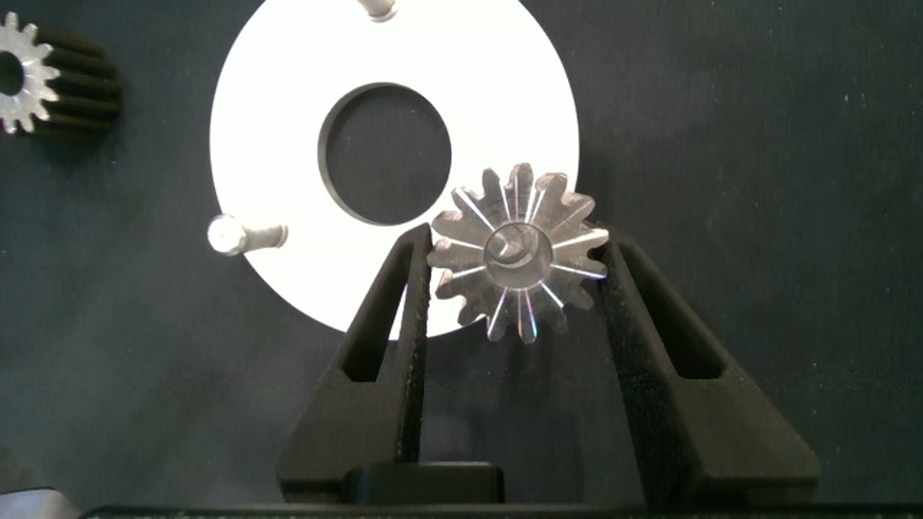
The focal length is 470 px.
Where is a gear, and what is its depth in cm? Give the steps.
Pixel: (511, 251)
Opposite edges: (512, 322), (526, 164)
Size in the image = sqrt((526 - 512)^2 + (322 - 164)^2) = 159 px
Actual size ≈ 3.7 cm
Depth = focal length * actual size / size in the image = 470 * 3.7 / 159 = 10.9 cm
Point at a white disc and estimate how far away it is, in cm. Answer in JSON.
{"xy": [466, 51], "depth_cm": 15.8}
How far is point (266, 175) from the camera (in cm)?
17.6
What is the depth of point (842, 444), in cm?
16.7
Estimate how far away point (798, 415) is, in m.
0.17
